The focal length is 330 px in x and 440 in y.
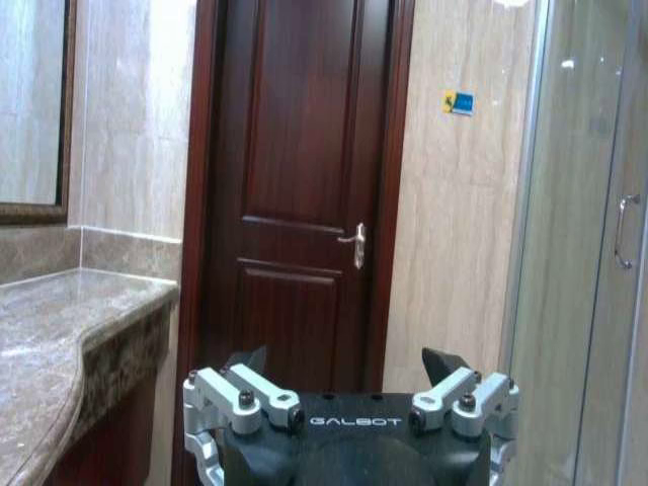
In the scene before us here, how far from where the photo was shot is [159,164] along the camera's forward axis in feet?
4.099

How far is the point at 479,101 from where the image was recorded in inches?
53.09

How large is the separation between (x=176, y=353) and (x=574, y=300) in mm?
1416

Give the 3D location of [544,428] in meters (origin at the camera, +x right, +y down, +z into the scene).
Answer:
(0.760, 0.488, 1.165)

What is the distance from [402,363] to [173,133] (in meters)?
1.125

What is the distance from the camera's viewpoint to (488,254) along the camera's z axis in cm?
136.9

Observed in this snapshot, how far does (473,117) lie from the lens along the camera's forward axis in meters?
1.349

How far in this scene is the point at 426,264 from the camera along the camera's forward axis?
53.01 inches

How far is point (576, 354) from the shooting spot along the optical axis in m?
1.057

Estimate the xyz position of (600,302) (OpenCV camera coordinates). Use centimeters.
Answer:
(81.2, 12.9, 98.7)

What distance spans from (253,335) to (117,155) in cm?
73.5

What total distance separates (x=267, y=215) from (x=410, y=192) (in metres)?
0.589

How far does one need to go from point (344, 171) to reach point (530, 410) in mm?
1001

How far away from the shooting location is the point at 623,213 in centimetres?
94.3

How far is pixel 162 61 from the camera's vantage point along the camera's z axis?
1238mm

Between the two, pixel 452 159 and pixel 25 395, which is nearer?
pixel 25 395

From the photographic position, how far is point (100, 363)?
0.829 meters

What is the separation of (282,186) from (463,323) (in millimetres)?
860

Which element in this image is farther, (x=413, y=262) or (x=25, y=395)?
(x=413, y=262)

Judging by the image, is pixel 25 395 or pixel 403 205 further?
pixel 403 205

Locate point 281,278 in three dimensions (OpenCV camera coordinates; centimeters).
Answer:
(-20.1, 10.6, 139.1)
